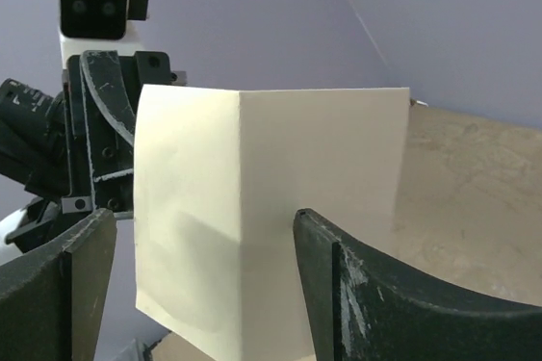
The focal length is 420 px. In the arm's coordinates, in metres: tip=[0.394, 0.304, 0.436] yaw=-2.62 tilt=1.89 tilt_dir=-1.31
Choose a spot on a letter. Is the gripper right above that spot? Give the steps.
Letter: pixel (256, 215)
Going straight down, the gripper lands at: (215, 258)
Gap right in the picture ≈ 0.021 m
Gap up in the picture ≈ -0.001 m
Picture right, in the arm's axes = (cos(yaw), sin(yaw)) = (cos(-2.62), sin(-2.62)) = (-0.867, -0.498)
Picture up, in the arm's axes = (-sin(yaw), cos(yaw)) = (0.498, -0.867)
Move = gap right × picture right + gap up × picture up = 0.021 × (-0.867, -0.498) + (-0.001) × (0.498, -0.867) = (-0.019, -0.010) m
Goal = tip + move = (0.394, 0.304) + (-0.019, -0.010) = (0.375, 0.294) m
Length of the move = √((-0.019)² + (-0.010)²) = 0.021 m
Lined up (within 0.02 m)? 0.021 ≥ 0.02, so no
